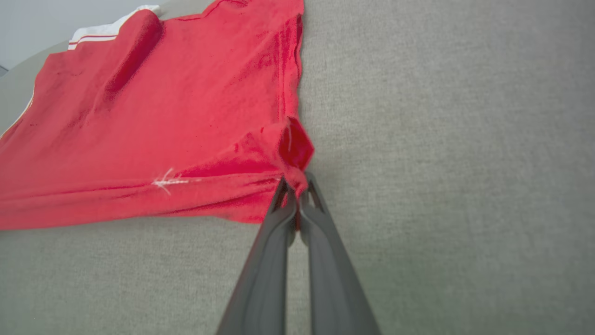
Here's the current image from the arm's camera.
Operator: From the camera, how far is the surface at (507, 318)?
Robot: Roughly 11.0 centimetres
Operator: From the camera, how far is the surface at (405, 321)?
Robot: Roughly 12.0 centimetres
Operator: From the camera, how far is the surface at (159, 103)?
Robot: Roughly 22.3 centimetres
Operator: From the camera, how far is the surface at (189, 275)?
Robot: Roughly 15.7 centimetres
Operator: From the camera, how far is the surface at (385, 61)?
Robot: Roughly 18.2 centimetres
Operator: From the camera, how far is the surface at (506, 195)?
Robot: Roughly 12.9 centimetres
